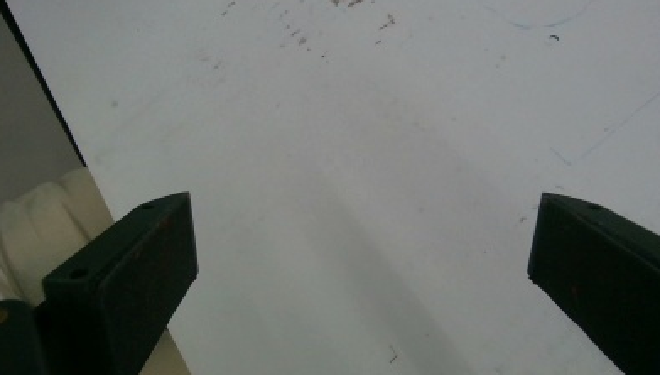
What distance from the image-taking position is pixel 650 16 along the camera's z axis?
243 mm

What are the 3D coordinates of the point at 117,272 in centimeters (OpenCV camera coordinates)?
(-3.6, 1.4, 6.1)

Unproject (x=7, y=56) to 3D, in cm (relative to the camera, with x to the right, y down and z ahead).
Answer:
(-104.2, -42.3, 116.6)

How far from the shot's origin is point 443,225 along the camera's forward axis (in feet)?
0.714

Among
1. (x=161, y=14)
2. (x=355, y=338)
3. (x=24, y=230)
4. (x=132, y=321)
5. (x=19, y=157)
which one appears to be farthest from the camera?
(x=19, y=157)

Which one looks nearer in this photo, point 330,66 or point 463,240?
point 463,240

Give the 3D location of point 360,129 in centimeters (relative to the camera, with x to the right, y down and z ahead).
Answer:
(2.0, -3.9, 24.7)

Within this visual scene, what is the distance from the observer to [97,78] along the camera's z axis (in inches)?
11.77

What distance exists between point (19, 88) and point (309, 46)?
4.222ft

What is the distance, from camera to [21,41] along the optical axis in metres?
0.328

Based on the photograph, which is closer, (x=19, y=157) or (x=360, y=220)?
(x=360, y=220)

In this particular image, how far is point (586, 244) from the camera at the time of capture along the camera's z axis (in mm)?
78

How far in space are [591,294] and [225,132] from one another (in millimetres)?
235

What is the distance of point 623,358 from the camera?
7.2cm

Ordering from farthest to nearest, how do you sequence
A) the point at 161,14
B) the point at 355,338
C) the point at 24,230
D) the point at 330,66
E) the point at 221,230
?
the point at 24,230 → the point at 161,14 → the point at 330,66 → the point at 221,230 → the point at 355,338

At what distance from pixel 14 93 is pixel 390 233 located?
1.390 metres

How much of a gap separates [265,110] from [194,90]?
0.063 meters

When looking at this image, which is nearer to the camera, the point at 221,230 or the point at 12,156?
the point at 221,230

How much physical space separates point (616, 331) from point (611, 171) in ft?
0.587

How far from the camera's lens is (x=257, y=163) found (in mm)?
250

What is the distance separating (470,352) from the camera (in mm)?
193

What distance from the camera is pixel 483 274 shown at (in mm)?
205

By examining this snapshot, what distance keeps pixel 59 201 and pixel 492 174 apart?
42.1 cm
